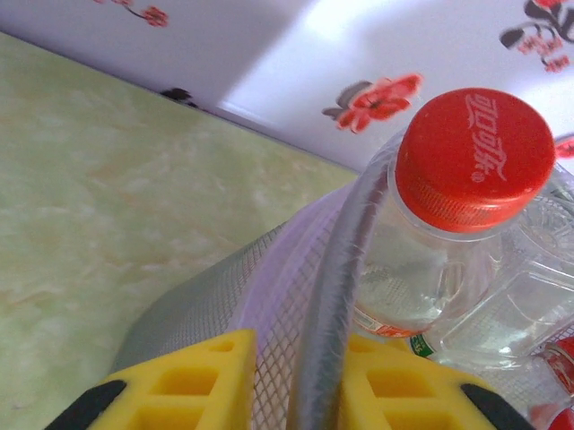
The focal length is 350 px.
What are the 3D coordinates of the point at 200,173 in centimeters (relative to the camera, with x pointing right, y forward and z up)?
(-9.4, 38.4, 4.5)

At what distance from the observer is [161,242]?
336mm

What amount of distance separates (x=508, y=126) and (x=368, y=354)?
60mm

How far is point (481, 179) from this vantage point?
2.96 inches

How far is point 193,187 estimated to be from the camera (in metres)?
0.374

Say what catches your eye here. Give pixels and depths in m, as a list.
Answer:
- red-capped bottle (471,157): 0.076 m

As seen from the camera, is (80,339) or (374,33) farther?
(374,33)

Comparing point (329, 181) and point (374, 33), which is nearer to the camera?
point (374, 33)

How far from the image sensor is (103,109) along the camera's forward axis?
1.117ft

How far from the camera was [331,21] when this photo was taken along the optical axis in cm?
32.0

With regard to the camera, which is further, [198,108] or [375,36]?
[198,108]

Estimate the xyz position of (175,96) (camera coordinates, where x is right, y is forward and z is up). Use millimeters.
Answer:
(-129, 405, 137)

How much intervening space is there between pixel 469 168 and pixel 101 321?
11.86 inches

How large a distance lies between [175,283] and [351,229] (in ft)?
0.922

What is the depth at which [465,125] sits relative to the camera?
7.9cm

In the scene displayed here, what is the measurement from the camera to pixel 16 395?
24.4cm

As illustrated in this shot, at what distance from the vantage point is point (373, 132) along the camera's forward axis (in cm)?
47.9
